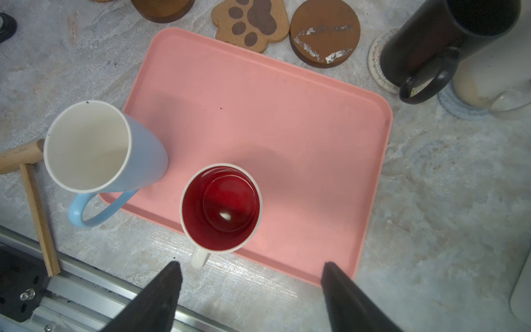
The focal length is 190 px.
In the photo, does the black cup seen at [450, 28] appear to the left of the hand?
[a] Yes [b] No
b

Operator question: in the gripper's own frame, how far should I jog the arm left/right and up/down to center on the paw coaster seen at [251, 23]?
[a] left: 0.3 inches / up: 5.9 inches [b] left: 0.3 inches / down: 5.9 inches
a

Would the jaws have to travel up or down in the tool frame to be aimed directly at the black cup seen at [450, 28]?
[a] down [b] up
b

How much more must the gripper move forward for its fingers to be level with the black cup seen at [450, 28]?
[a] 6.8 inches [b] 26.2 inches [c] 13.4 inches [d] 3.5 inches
a

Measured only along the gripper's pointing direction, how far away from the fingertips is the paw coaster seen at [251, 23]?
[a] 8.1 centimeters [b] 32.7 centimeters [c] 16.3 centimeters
b

